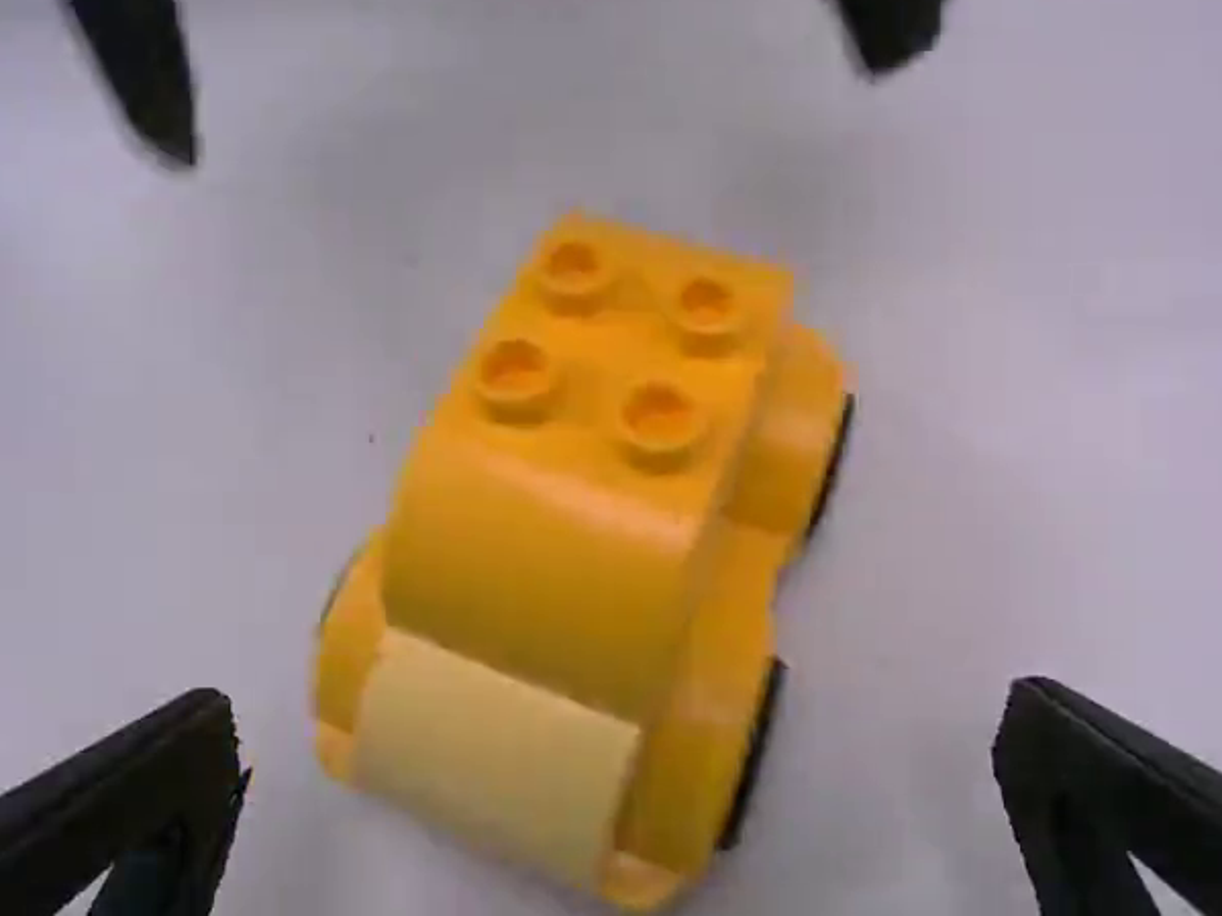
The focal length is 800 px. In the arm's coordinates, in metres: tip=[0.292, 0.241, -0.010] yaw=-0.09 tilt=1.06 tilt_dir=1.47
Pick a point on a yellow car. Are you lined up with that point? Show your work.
Yellow car: at (574, 549)
Spot straight below the gripper: (622, 729)
Error right in the picture ≈ -0.005 m
Error up in the picture ≈ 0.013 m
Picture right, in the arm's axes = (cos(yaw), sin(yaw)) = (cos(-0.09), sin(-0.09)) = (0.996, -0.090)
Picture up, in the arm's axes = (-sin(yaw), cos(yaw)) = (0.090, 0.996)
Move = error right · picture right + error up · picture up = -0.005 · (0.996, -0.090) + 0.013 · (0.090, 0.996) = (-0.004, 0.013) m
Goal = tip + move = (0.292, 0.241) + (-0.004, 0.013) = (0.288, 0.254) m
Distance to move = √((-0.004)² + 0.013²) = 0.014 m
Lined up (within 0.02 m)? 0.014 < 0.02, so yes
